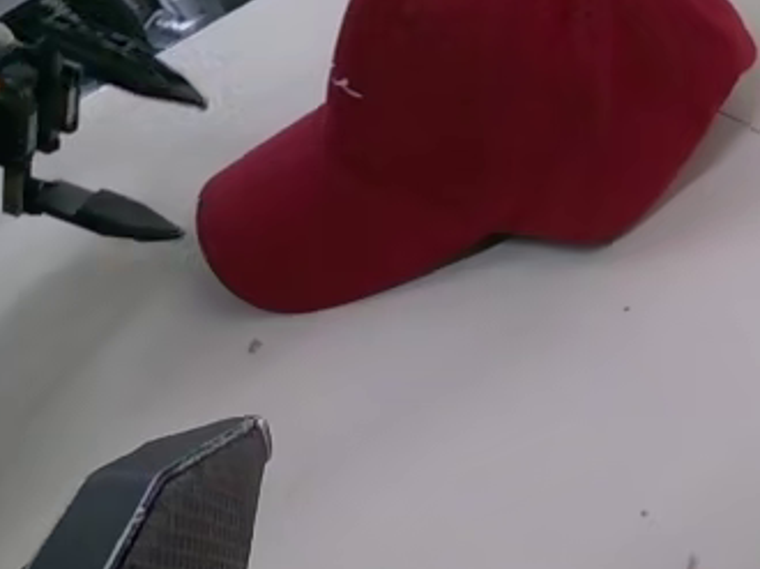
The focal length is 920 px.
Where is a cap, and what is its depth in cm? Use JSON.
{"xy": [528, 77], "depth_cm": 35.9}
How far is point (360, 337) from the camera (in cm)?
39.2
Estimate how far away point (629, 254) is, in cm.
37.7
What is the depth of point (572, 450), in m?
0.313
